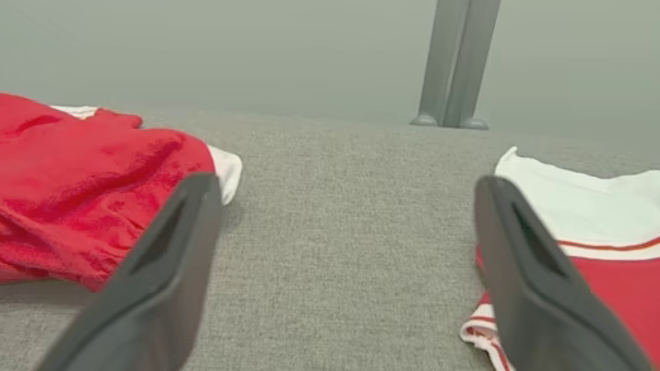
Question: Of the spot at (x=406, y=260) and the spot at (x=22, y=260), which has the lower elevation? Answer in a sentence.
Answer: The spot at (x=406, y=260) is lower.

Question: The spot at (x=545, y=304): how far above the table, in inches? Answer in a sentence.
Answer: It's 6.2 in up.

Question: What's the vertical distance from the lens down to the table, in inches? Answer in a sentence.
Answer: It's 8.5 in up.

